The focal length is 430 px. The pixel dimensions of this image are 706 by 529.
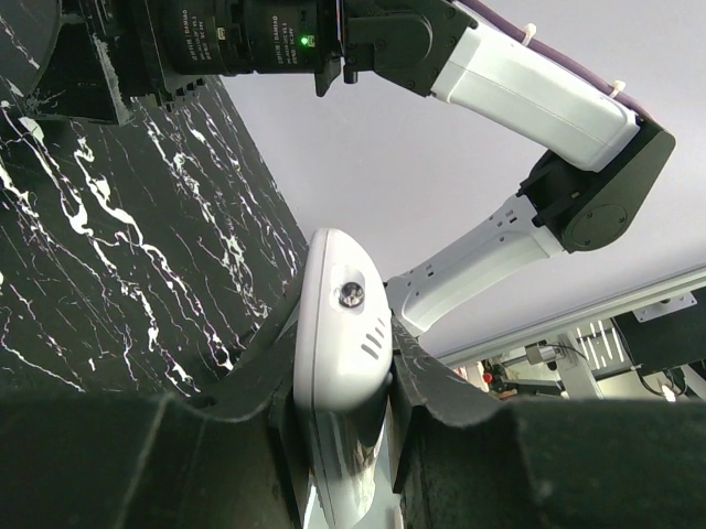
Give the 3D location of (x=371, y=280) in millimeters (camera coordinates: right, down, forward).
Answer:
(4, 3, 93)

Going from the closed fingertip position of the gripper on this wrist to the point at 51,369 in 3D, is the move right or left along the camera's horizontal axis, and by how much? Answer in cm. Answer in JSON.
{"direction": "left", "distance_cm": 18.1}

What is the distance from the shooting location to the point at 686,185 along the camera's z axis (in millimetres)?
729

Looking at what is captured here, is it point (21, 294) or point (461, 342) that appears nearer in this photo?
point (21, 294)

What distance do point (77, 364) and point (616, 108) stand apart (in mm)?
431

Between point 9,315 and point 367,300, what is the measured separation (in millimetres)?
258

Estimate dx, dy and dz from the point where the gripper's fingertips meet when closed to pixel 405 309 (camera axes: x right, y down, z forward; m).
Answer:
(0.060, 0.027, 0.341)

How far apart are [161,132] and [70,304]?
25.5 centimetres

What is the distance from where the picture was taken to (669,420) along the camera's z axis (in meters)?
0.033

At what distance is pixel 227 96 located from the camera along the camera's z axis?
2.268 feet

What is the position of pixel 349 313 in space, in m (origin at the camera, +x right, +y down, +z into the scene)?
(-0.001, 0.009, 0.085)

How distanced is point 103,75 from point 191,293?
0.673ft

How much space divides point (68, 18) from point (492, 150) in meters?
0.640

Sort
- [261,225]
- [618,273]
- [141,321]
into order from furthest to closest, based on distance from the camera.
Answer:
[618,273]
[261,225]
[141,321]

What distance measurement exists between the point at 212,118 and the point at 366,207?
31.3 cm

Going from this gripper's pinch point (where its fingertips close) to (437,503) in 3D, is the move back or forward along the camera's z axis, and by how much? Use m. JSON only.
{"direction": "back", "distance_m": 0.087}

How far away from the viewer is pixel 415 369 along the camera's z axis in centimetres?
9.4

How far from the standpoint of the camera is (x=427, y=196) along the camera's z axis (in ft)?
2.564

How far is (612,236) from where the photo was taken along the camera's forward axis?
1.318ft

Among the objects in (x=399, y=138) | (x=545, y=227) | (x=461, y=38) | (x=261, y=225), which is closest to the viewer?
(x=461, y=38)

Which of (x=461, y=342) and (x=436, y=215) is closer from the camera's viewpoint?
(x=436, y=215)

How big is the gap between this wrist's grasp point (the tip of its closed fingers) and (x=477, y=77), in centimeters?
23.6

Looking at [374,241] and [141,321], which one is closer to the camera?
[141,321]

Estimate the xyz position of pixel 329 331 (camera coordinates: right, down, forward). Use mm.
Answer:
(-5, 12, 82)

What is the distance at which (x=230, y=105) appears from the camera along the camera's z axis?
68.7 centimetres

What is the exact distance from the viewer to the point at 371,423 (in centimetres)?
9.0

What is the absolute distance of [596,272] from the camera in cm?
80.1
